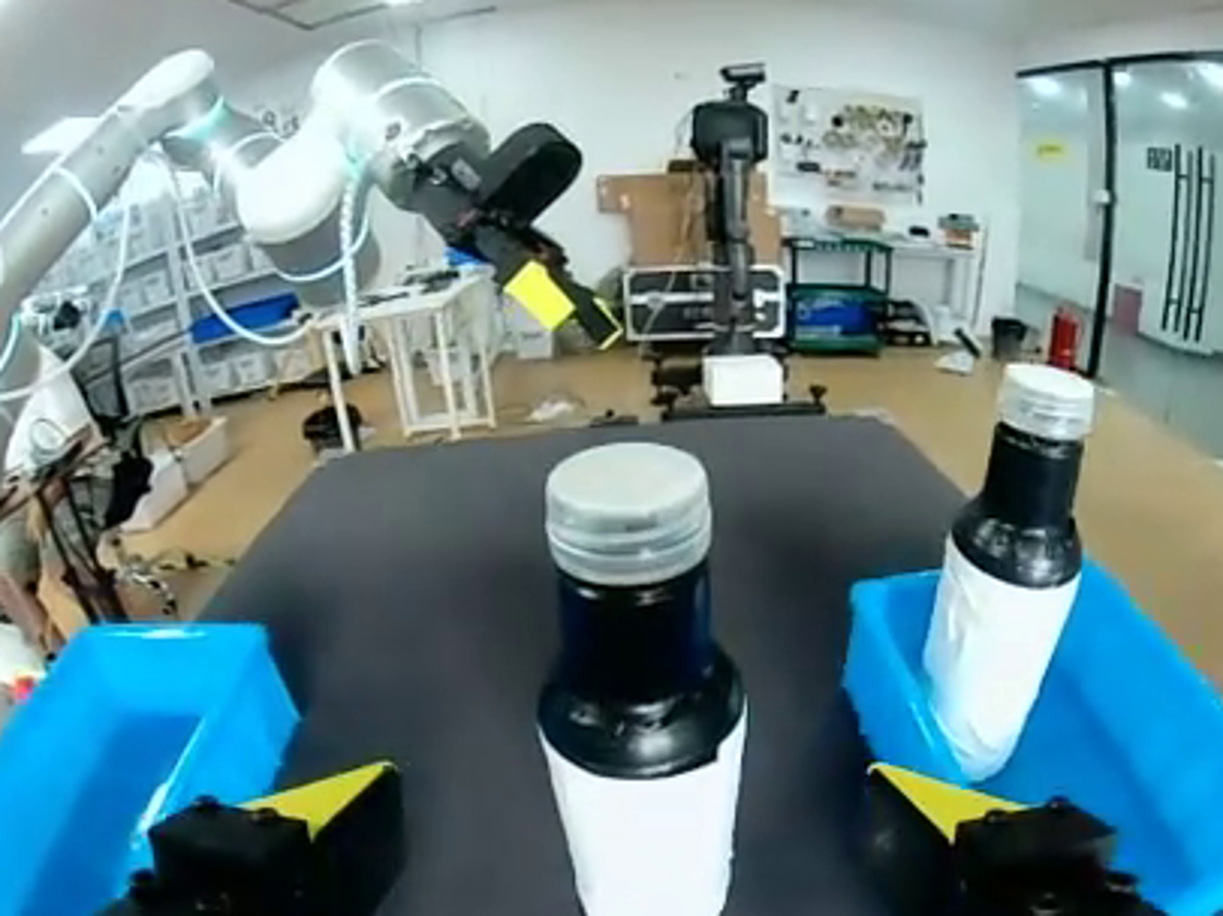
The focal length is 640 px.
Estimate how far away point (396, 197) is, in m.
0.41
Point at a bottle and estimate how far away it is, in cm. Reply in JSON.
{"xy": [646, 709], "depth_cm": 16.4}
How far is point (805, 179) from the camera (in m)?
3.67
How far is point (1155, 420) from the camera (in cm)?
284.0
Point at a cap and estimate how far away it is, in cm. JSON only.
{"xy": [625, 498], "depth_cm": 14.3}
